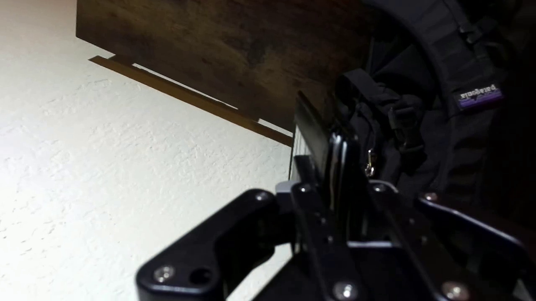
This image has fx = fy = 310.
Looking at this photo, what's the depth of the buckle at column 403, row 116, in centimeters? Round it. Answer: 29 centimeters
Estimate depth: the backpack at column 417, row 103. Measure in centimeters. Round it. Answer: 30 centimeters
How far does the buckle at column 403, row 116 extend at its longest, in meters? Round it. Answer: 0.04 meters
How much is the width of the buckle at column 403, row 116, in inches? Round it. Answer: 1 inch
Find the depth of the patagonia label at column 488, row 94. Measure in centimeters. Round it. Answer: 27 centimeters
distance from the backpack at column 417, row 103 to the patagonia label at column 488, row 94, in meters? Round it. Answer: 0.06 meters
